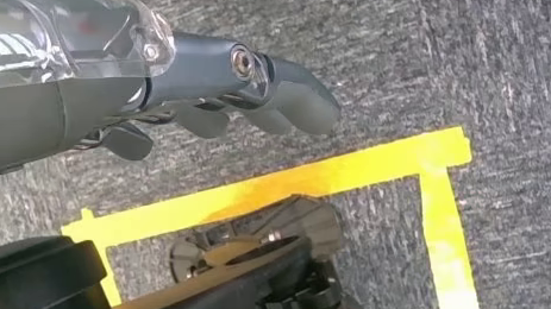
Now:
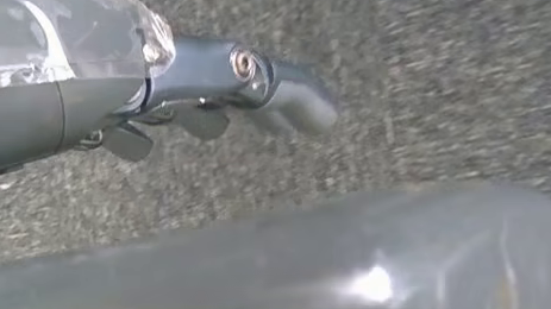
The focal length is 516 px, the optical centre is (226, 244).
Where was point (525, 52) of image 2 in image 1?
out of view
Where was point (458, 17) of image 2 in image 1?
out of view
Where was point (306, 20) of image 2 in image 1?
out of view
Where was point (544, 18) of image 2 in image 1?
out of view
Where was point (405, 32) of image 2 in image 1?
out of view
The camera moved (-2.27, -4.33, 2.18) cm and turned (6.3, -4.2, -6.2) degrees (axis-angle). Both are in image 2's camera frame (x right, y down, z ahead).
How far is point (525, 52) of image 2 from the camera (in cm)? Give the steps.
In image 1: out of view, so can't triangulate
Estimated depth ≈ 43.5 cm
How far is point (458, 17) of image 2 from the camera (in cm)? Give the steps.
In image 1: out of view, so can't triangulate
Estimated depth ≈ 45.0 cm
